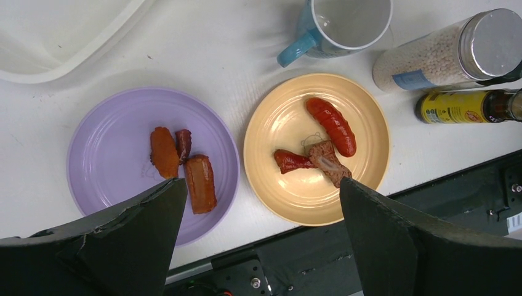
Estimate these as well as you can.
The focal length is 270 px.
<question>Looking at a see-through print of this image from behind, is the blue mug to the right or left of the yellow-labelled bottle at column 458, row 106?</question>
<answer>right</answer>
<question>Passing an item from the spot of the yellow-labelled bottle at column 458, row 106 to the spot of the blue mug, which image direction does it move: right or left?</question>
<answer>left</answer>
